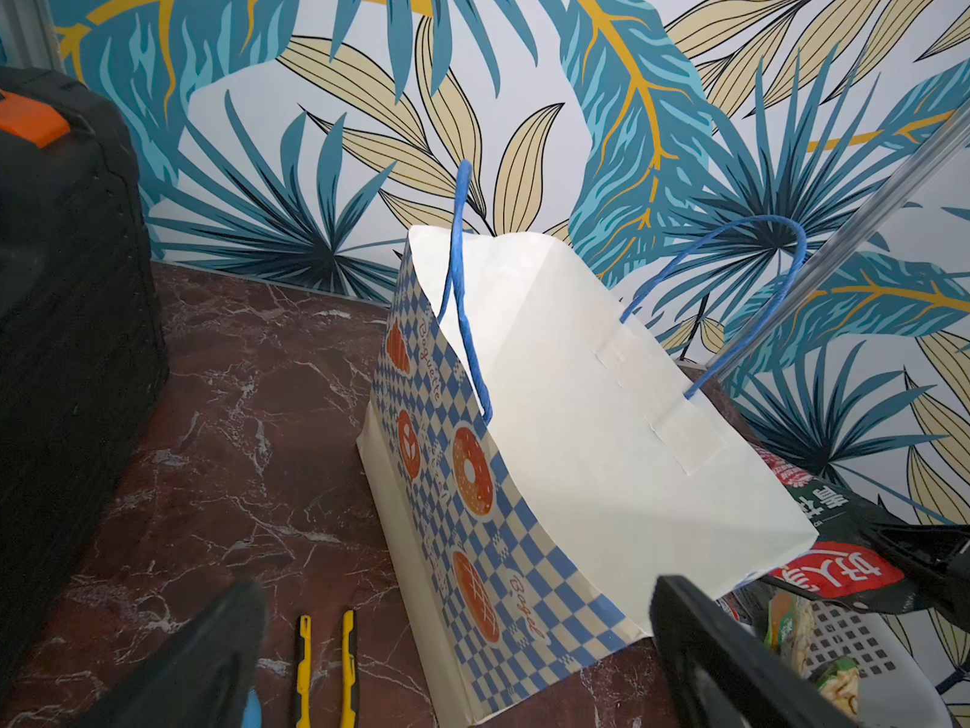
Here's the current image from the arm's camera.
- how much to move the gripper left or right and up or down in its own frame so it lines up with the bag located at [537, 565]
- Aligning the claw with the bag located at [537, 565] in the gripper's frame takes 3.7 cm right and 7.5 cm down.
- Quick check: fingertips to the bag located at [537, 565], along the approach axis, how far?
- Ignoring sideways offset, the bag located at [537, 565] is ahead of the fingertips along the tool axis by 6.6 cm.
